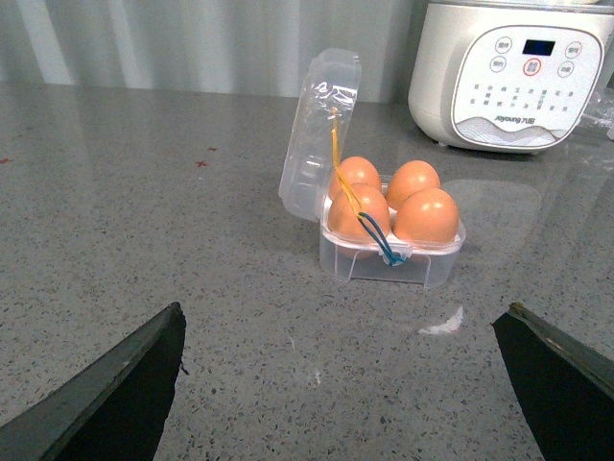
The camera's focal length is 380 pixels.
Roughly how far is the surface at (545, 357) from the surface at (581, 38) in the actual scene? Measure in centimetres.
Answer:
~46.2 centimetres
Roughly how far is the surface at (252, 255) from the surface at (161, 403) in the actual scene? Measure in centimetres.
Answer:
~20.1 centimetres
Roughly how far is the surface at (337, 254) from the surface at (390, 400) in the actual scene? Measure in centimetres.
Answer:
~9.9 centimetres
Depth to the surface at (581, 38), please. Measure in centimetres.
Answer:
~40.2 centimetres
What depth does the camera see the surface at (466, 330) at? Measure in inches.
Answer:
~9.2 inches
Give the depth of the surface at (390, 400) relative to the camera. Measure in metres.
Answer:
~0.190 metres
